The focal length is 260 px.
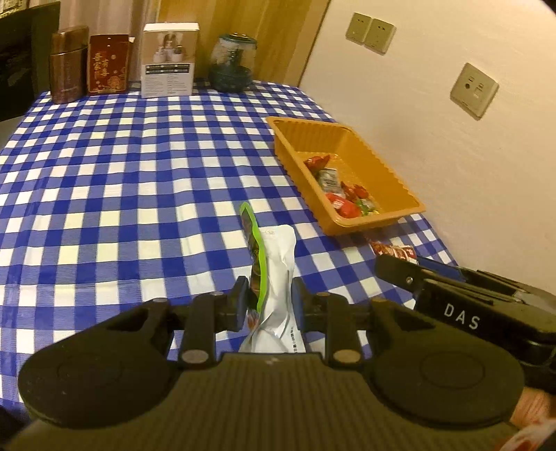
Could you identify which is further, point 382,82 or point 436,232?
point 382,82

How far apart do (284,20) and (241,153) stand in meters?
0.523

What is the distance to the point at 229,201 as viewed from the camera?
378 millimetres

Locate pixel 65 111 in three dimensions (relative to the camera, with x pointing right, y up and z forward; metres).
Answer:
(-0.486, 0.254, 0.428)

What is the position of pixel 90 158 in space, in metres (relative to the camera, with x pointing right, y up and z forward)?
(-0.310, 0.105, 0.360)

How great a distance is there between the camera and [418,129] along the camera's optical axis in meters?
0.473

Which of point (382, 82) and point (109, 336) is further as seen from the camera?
point (382, 82)

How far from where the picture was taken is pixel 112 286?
9.50 inches

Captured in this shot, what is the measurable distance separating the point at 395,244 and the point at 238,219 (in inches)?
10.53

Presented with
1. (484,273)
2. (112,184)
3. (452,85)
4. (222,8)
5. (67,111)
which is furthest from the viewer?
(222,8)

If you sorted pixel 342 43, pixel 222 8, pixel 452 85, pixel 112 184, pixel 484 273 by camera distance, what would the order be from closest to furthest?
pixel 484 273 → pixel 112 184 → pixel 452 85 → pixel 222 8 → pixel 342 43

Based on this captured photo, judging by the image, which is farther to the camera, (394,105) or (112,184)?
(394,105)

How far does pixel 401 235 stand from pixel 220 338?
14.12 inches

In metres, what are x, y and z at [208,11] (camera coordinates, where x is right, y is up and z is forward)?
(-0.172, 0.575, 0.529)

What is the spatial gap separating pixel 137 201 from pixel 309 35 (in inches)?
29.64

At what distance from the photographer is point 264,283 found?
13.9cm

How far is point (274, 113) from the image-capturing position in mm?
633

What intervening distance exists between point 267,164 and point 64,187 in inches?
13.92

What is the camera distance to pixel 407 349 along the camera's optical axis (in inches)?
2.25

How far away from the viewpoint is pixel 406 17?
40.6cm

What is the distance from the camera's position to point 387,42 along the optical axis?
47.9cm

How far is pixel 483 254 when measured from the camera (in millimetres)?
367

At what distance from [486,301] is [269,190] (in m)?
0.358
